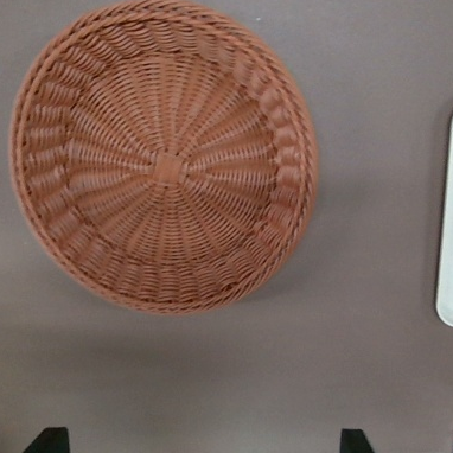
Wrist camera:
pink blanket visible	No.
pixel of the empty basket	x=167, y=171
